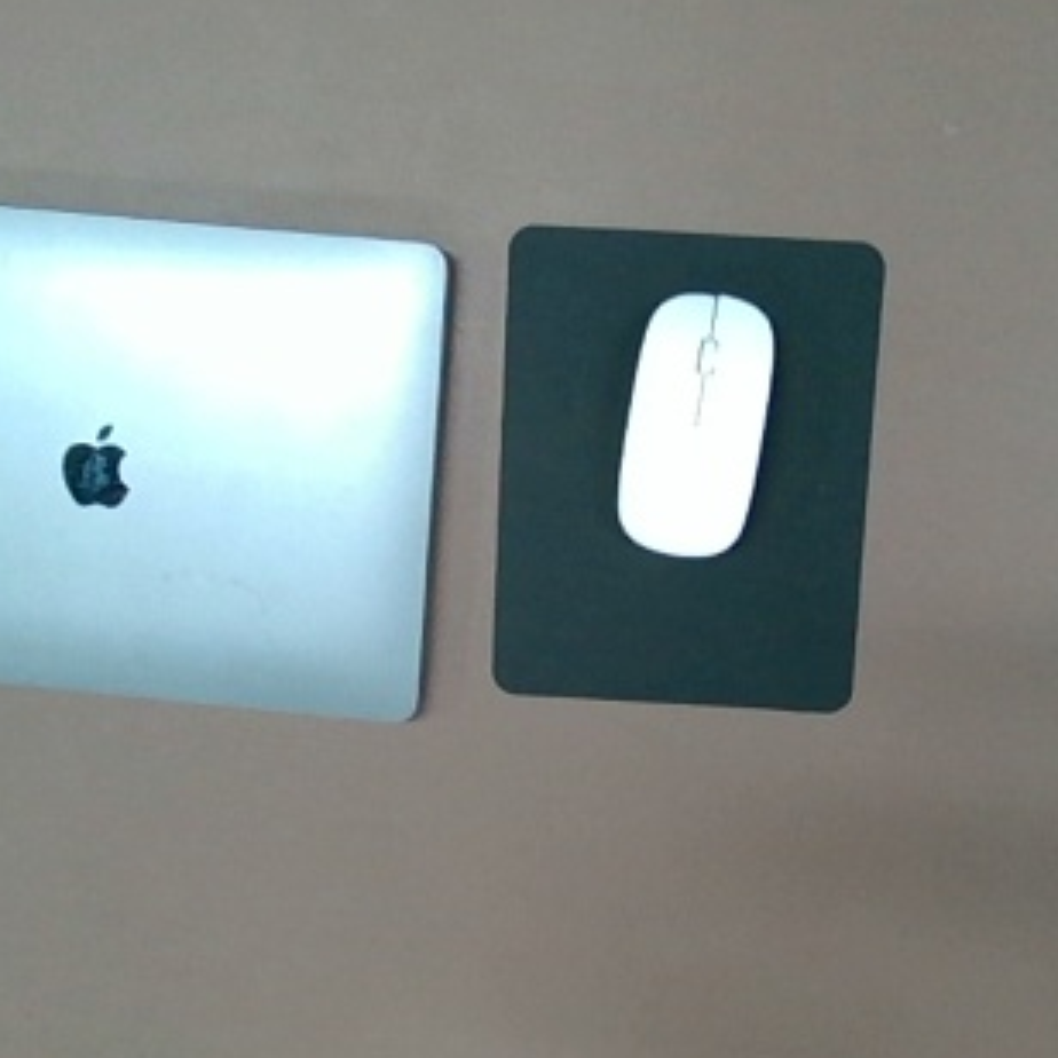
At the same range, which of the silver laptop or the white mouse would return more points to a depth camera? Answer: The silver laptop.
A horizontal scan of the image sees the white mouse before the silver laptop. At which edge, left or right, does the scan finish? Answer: Left.
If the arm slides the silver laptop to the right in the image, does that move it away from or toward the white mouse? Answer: Toward.
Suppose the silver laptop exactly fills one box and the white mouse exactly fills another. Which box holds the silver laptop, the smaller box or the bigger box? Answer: The bigger box.
